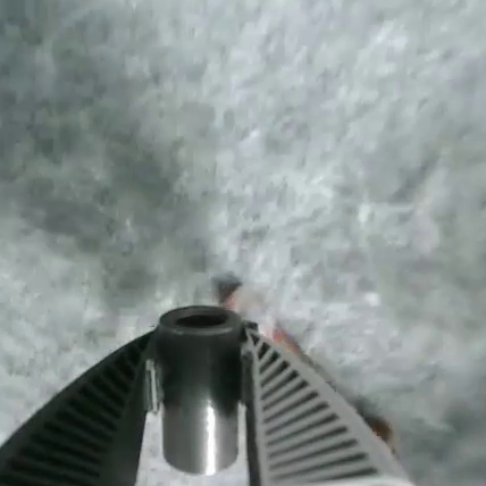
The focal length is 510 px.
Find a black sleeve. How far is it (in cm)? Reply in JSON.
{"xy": [199, 397], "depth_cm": 11.0}
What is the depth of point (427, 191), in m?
0.14
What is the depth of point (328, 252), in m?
0.15
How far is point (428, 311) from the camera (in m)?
0.15
